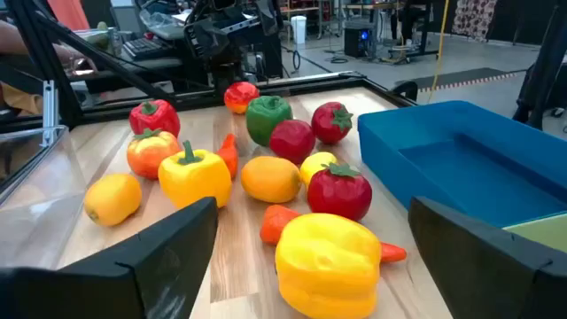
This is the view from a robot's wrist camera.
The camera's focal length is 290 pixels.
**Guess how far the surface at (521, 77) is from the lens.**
About 132.3 inches.

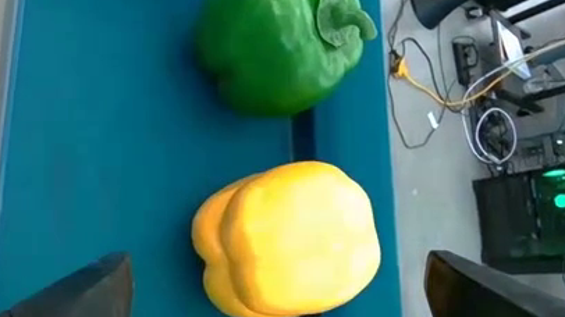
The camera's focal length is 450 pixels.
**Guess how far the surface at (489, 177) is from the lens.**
About 102.2 inches.

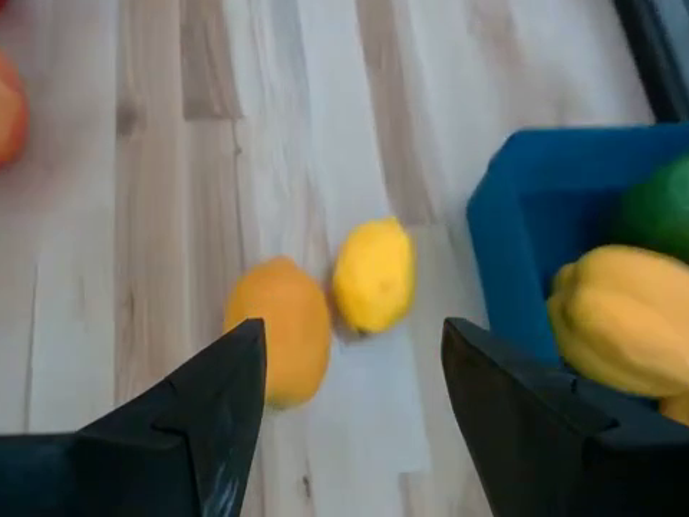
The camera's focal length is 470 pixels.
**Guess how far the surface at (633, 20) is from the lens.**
About 15.6 inches.

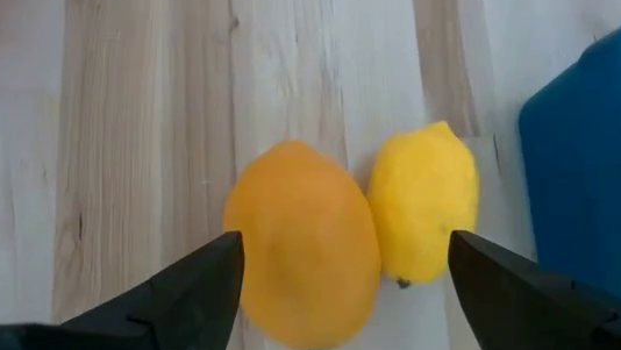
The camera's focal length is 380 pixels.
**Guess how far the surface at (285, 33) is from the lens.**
About 7.6 inches.

